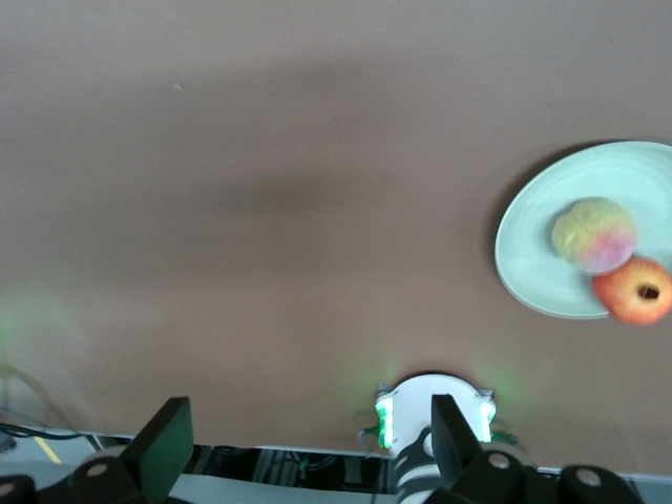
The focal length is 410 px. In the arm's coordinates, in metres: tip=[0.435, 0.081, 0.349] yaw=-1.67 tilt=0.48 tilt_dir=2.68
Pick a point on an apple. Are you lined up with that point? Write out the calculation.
Apple: at (635, 291)
Where the gripper would land: (380, 143)
Offset right in the picture ~ 0.284 m
Offset up in the picture ~ -0.127 m
Picture right, in the arm's axes = (cos(yaw), sin(yaw)) = (cos(-1.67), sin(-1.67)) = (-0.099, -0.995)
Picture up, in the arm's axes = (-sin(yaw), cos(yaw)) = (0.995, -0.099)
Move = offset right * picture right + offset up * picture up = 0.284 * (-0.099, -0.995) + (-0.127) * (0.995, -0.099) = (-0.154, -0.270) m
Goal = tip + move = (0.435, 0.081) + (-0.154, -0.270) = (0.281, -0.189) m
Distance to move = sqrt((-0.154)**2 + (-0.270)**2) = 0.311 m
Lined up (within 0.02 m)? 0.311 >= 0.02, so no
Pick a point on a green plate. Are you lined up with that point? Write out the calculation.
Green plate: at (624, 172)
Where the gripper would land: (380, 143)
Offset right in the picture ~ 0.260 m
Offset up in the picture ~ -0.019 m
Picture right, in the arm's axes = (cos(yaw), sin(yaw)) = (cos(-1.67), sin(-1.67)) = (-0.099, -0.995)
Picture up, in the arm's axes = (-sin(yaw), cos(yaw)) = (0.995, -0.099)
Move = offset right * picture right + offset up * picture up = 0.260 * (-0.099, -0.995) + (-0.019) * (0.995, -0.099) = (-0.045, -0.257) m
Goal = tip + move = (0.435, 0.081) + (-0.045, -0.257) = (0.390, -0.176) m
Distance to move = sqrt((-0.045)**2 + (-0.257)**2) = 0.261 m
Lined up (within 0.02 m)? 0.261 >= 0.02, so no
